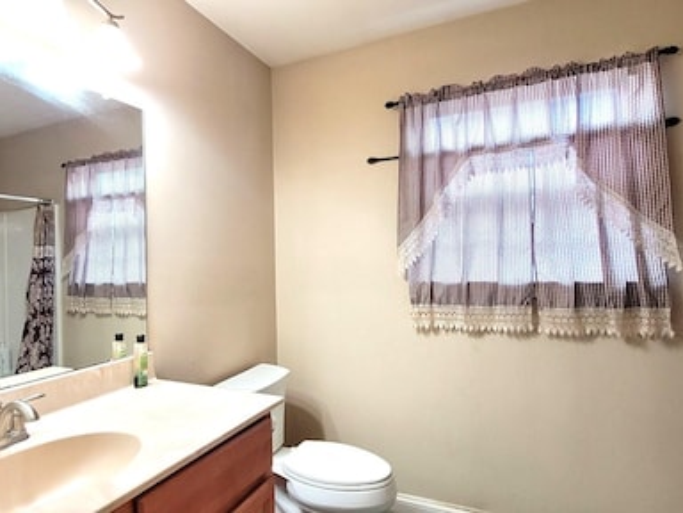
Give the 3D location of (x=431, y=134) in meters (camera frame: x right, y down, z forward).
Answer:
(0.38, -0.55, 2.07)

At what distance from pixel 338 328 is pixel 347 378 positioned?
0.85 ft

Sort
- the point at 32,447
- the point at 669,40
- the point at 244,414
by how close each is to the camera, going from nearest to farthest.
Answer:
the point at 32,447 < the point at 244,414 < the point at 669,40

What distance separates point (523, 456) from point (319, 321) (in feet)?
3.52

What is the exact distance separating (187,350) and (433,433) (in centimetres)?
122

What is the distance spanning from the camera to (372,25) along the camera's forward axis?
2.06 meters

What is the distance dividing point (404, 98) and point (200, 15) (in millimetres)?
993

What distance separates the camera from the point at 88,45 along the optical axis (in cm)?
129

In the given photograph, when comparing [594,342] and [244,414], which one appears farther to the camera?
[594,342]

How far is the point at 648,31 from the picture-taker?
1.89 m

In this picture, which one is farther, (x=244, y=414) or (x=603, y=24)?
(x=603, y=24)

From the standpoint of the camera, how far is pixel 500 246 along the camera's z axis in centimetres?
200

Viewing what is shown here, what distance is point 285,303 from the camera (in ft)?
7.83

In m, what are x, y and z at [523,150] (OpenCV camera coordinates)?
(0.73, -0.44, 1.96)

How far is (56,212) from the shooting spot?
1243 mm

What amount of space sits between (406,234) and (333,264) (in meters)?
0.41

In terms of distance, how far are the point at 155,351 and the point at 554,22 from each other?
209 cm

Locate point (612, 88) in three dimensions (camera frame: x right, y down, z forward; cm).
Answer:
(102, -65, 189)

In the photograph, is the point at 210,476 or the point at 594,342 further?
the point at 594,342

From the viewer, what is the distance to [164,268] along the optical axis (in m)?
1.61

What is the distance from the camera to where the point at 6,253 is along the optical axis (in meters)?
1.09

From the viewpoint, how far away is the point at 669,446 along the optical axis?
1.90 metres

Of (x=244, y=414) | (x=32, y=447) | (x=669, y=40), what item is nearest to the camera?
(x=32, y=447)
